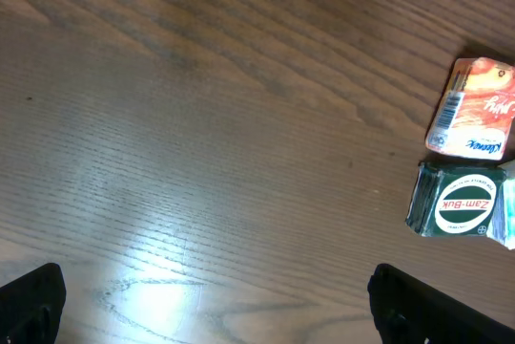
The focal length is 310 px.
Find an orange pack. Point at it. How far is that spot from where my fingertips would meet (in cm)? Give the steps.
Where the fingertips would meet: at (211, 282), depth ≈ 9.5 cm
Orange pack: at (469, 130), depth ≈ 24.0 cm
Forward = object depth − fingertip depth = 24.0 − 9.5 = 14.5 cm
Right of the fingertips ≈ 20.1 cm
Down from the fingertips ≈ -6.7 cm
Total distance = √(forward² + right² + down²) = √(14.5² + 20.1² + (-6.7)²) = 25.7 cm
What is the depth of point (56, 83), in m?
0.23
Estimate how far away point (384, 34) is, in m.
0.24
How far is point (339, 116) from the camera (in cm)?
25.6
